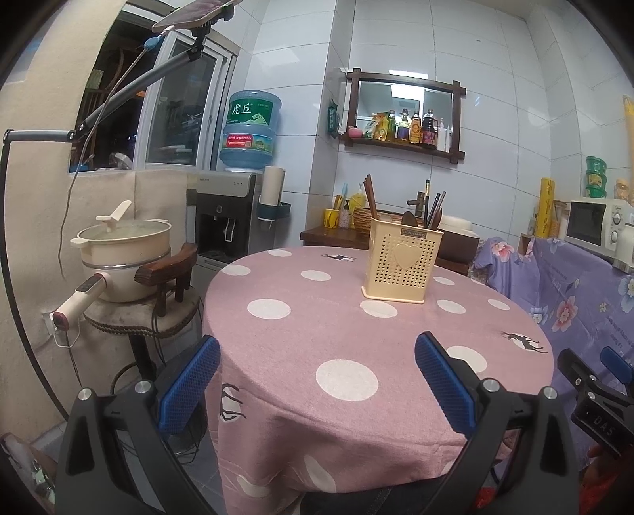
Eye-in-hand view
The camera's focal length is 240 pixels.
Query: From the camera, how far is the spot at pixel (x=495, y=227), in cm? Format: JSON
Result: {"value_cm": 121.1}
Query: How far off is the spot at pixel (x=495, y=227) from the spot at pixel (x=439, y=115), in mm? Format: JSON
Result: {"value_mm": 784}
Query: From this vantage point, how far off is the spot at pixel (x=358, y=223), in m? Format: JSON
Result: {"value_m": 1.151}
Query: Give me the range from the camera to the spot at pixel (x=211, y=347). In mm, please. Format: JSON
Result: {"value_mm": 99}
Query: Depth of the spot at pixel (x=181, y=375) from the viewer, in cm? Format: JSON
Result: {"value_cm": 7.2}
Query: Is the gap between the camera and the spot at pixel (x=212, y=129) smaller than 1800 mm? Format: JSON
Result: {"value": true}
